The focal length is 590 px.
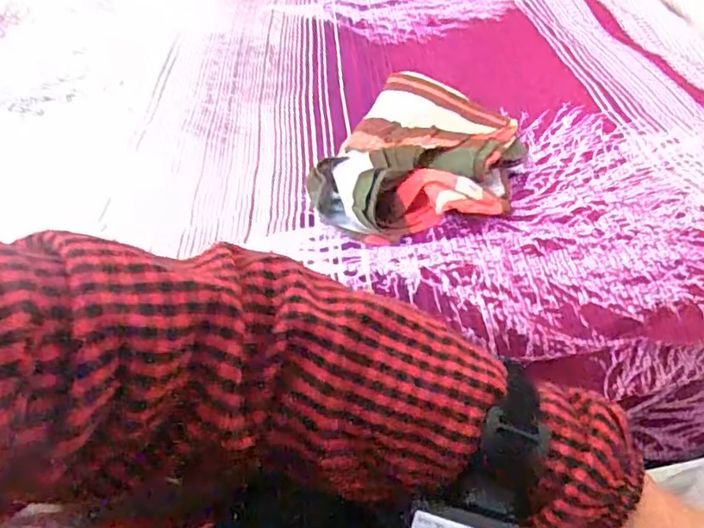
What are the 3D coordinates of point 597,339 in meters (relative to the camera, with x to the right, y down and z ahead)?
(0.174, 0.054, 0.402)

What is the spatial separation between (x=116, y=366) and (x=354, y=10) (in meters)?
0.786

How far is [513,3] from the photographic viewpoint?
0.861 m

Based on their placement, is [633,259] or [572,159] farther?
[572,159]

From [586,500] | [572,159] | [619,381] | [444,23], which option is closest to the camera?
[586,500]

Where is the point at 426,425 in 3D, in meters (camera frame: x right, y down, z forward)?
(0.037, 0.080, 0.293)

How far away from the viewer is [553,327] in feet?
1.334

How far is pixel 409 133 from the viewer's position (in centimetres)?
53.3

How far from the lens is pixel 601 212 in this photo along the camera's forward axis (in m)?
0.465

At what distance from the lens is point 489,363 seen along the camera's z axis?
0.315 m

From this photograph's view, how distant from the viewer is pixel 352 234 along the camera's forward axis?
47.7 cm

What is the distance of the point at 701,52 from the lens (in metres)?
0.642

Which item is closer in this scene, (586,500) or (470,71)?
(586,500)

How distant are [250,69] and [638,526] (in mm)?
631

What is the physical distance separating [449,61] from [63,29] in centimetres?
62.5

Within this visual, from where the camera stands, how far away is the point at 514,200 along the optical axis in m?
0.511

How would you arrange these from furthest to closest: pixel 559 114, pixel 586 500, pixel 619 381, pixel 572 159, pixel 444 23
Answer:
1. pixel 444 23
2. pixel 559 114
3. pixel 572 159
4. pixel 619 381
5. pixel 586 500

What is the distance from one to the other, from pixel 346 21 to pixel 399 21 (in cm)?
7.5

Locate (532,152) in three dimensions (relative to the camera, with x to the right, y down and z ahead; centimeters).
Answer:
(18.0, -11.1, 56.6)

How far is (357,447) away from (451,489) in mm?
58

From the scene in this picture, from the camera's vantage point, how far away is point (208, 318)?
25.8cm

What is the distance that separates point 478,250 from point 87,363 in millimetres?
288

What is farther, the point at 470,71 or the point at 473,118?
the point at 470,71
